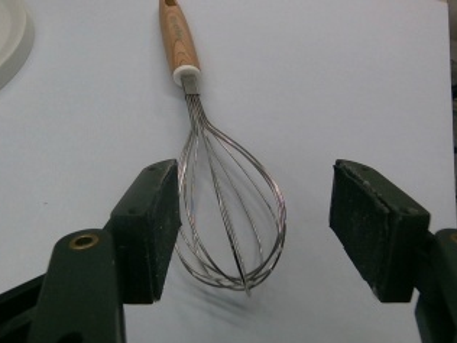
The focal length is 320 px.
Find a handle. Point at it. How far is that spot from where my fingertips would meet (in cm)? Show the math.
Where the fingertips would meet: at (262, 191), depth ≈ 11.2 cm
Handle: at (181, 57), depth ≈ 22.0 cm
Forward = object depth − fingertip depth = 22.0 − 11.2 = 10.8 cm
Right of the fingertips ≈ -4.8 cm
Down from the fingertips ≈ -8.8 cm
Straight-line distance = √(forward² + right² + down²) = √(10.8² + (-4.8)² + (-8.8)²) = 14.7 cm
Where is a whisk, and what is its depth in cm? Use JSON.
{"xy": [250, 203], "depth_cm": 18.3}
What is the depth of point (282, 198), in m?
0.184
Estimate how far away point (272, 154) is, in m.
0.203
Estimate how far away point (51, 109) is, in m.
0.219
